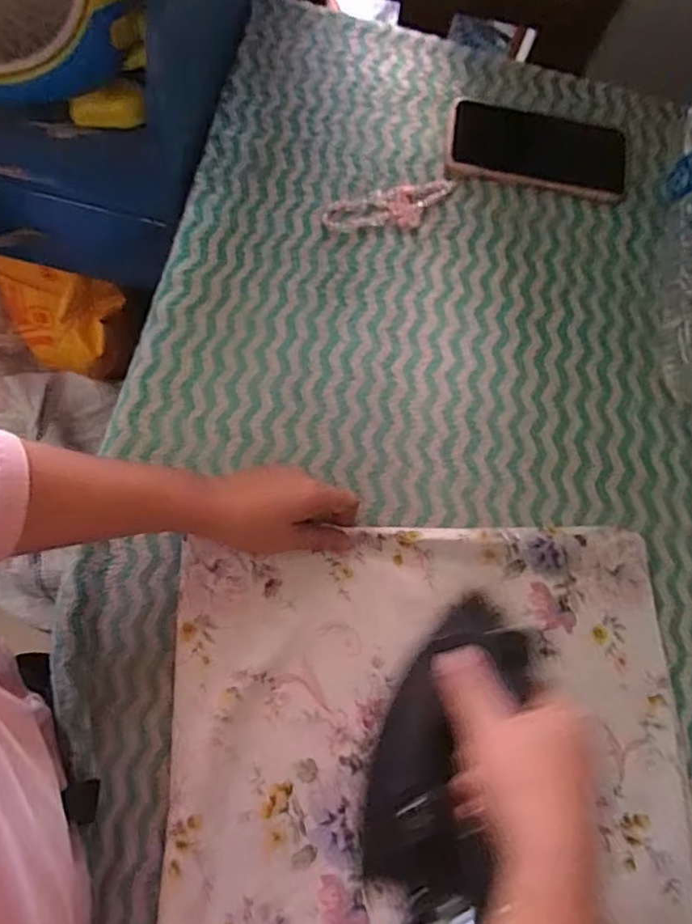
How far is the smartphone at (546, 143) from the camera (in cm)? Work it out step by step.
Edges: (447, 135), (627, 166)
Real size across the view ≈ 16.9 cm
Size in the image = sqrt((627 - 447)^2 + (166 - 135)^2) = 183 px
Focal length ≈ 620 px
Depth = focal length * real size / size in the image = 620 * 16.9 / 183 = 57.3 cm
